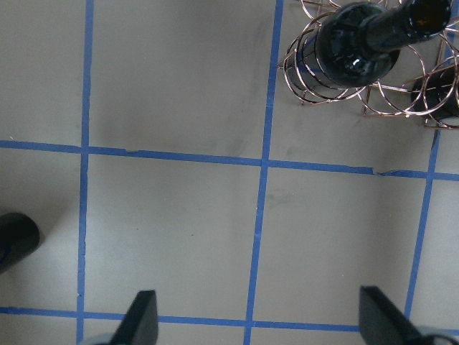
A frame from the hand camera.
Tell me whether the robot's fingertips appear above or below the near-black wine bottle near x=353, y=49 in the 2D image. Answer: below
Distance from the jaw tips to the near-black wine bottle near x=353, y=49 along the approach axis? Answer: 4.4 inches
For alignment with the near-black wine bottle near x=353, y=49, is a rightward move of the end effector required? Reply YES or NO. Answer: YES
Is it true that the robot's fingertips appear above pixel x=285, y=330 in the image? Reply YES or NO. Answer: YES
